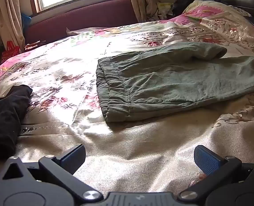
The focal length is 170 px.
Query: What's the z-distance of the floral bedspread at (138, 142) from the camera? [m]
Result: 0.244 meters
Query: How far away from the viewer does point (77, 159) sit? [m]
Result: 0.129 meters
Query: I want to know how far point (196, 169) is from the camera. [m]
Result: 0.183 meters
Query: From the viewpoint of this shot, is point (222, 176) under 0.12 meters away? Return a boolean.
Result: true
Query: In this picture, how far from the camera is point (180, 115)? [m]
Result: 0.277 meters
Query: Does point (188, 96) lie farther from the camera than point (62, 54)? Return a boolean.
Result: false
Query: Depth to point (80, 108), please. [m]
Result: 0.340 meters
